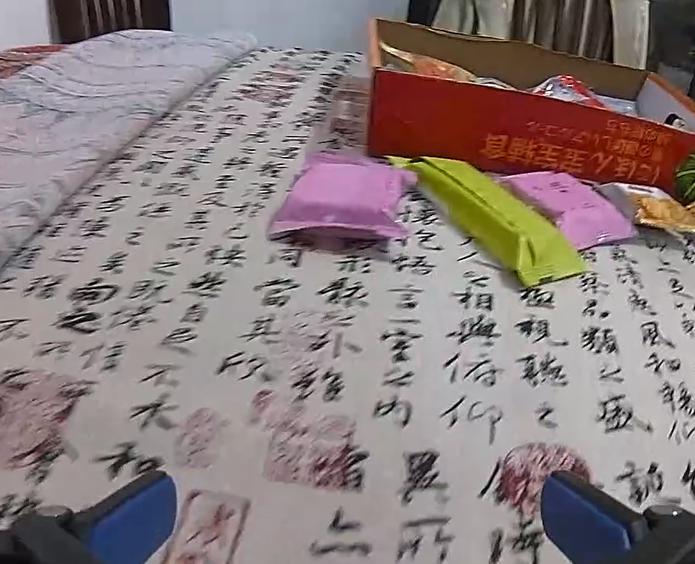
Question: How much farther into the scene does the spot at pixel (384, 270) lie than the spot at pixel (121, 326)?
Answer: About 2.1 inches.

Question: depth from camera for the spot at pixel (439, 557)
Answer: About 6.9 inches.

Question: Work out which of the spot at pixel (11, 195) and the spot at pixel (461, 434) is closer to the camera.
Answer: The spot at pixel (461, 434).

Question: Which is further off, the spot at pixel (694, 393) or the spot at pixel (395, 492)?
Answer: The spot at pixel (694, 393).

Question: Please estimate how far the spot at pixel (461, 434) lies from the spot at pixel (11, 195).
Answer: About 11.6 inches.

